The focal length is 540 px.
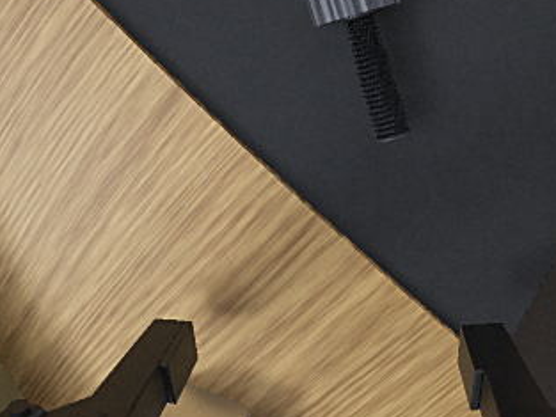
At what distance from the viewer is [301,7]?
0.116 m

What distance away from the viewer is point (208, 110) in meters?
0.126

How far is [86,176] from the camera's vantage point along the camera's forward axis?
0.433 feet

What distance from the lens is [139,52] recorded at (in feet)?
0.395

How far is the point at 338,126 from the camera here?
0.124 metres

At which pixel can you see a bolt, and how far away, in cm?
(366, 45), 10.5 cm

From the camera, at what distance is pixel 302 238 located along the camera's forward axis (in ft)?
0.430
